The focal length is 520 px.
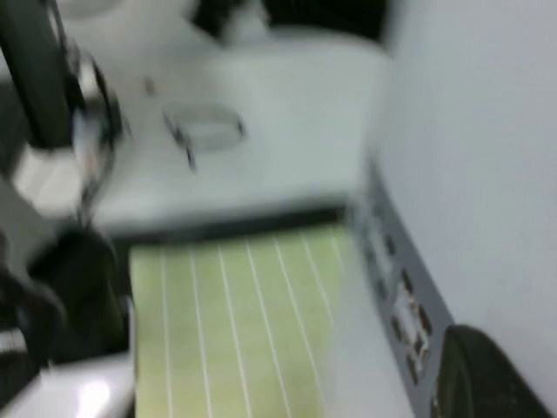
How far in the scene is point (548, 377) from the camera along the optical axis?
0.091m

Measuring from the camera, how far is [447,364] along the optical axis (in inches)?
4.36

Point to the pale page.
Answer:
[235, 331]

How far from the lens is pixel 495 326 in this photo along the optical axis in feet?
0.361

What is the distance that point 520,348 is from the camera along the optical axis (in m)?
0.099

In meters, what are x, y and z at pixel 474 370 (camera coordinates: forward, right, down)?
(0.092, 0.035, 0.027)

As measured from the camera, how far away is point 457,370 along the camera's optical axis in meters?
0.102

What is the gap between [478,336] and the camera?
0.343 feet

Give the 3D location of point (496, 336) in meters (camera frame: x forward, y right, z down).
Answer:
(0.106, 0.045, 0.024)

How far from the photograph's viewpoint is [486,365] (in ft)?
0.307

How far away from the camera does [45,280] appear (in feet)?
1.915
